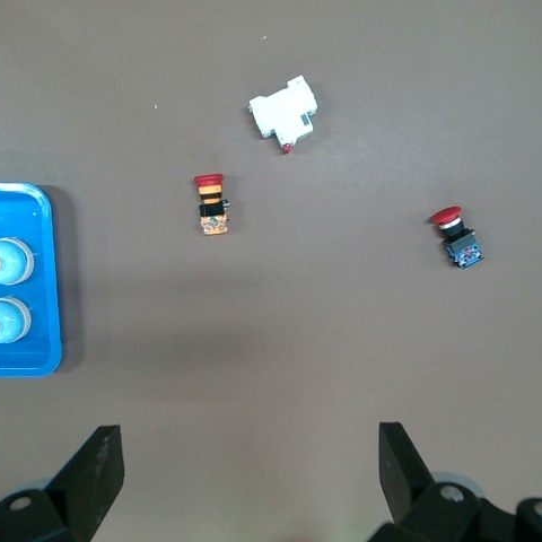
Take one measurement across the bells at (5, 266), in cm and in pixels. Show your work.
Real size ≈ 6.1 cm
Edges: (5, 238), (5, 285)
Size in pixels = 285 − 238 = 47 px
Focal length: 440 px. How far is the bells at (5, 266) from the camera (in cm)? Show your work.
Depth = focal length × real size ÷ size in pixels = 440 × 6.1 ÷ 47 = 57.1 cm
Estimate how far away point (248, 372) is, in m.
0.627
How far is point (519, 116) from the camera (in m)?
0.574
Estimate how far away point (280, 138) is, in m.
0.547
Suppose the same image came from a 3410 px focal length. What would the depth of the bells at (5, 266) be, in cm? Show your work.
Depth = focal length × real size ÷ size in pixels = 3410 × 6.1 ÷ 47 = 442.6 cm
